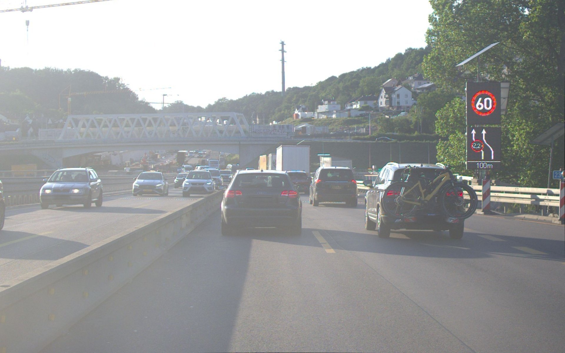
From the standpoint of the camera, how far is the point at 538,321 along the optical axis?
9.90 m

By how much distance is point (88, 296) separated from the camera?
9.74 metres

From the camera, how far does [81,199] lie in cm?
3562

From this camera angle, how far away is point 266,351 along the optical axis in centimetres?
819

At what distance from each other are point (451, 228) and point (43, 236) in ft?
27.7

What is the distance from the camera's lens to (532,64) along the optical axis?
242ft

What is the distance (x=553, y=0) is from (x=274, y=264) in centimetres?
5439

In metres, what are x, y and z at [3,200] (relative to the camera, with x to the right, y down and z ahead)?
(-6.10, 0.60, 22.17)

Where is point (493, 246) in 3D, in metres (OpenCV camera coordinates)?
(4.15, 1.41, 19.63)

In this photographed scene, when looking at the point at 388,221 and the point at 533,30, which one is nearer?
the point at 388,221

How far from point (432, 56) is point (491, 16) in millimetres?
5546

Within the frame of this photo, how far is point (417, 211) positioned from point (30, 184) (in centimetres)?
2512

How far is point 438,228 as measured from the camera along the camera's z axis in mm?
19831

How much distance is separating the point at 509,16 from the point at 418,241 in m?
56.3

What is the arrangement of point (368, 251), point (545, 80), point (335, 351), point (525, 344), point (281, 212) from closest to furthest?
point (335, 351)
point (525, 344)
point (368, 251)
point (281, 212)
point (545, 80)

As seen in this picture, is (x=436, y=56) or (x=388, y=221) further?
(x=436, y=56)

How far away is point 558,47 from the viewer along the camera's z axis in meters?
75.6

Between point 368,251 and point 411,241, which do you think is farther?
point 411,241

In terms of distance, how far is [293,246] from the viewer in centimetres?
1879

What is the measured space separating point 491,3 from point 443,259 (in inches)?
2467

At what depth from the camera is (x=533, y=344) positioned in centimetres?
864

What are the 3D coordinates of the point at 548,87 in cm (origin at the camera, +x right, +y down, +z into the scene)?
(1942, -619, 7319)

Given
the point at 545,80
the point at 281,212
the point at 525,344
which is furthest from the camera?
the point at 545,80
